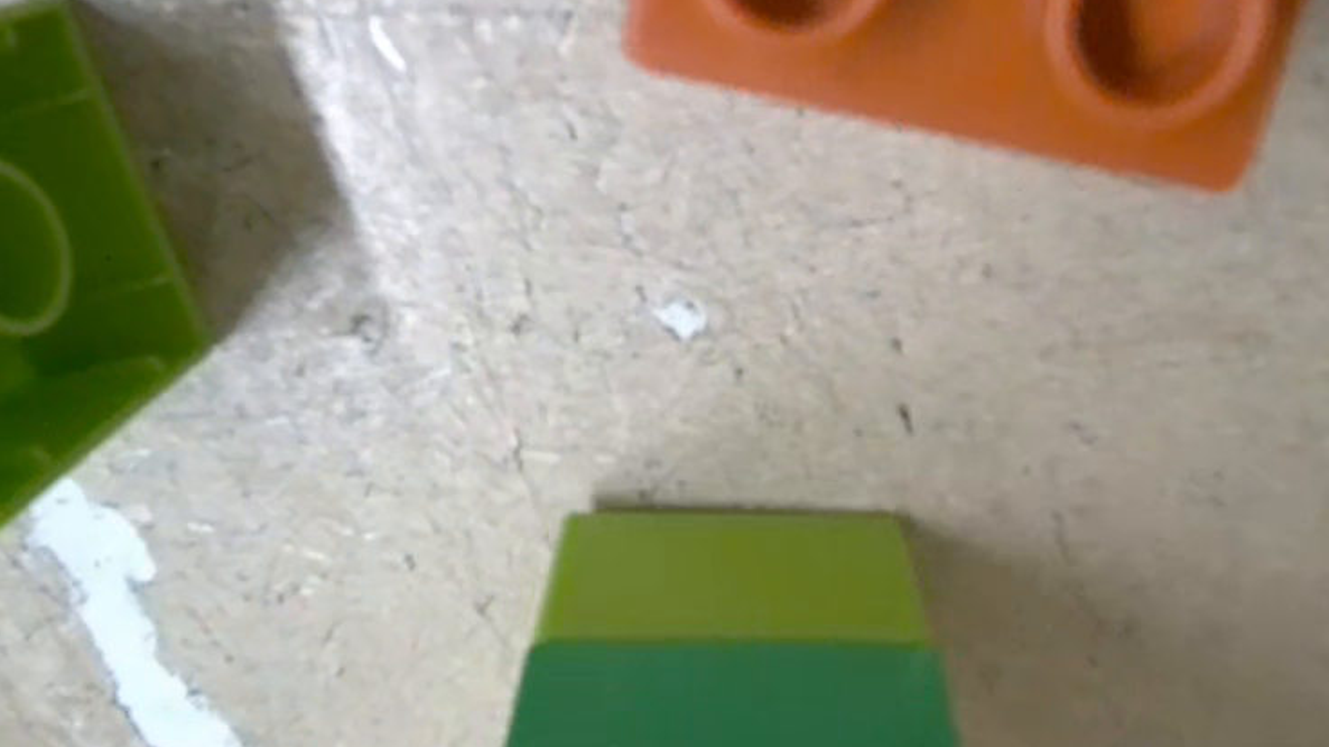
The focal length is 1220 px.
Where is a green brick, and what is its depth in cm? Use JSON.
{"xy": [656, 737], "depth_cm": 8.4}
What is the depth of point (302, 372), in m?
0.114
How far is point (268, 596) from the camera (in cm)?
12.5
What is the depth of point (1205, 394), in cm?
10.5
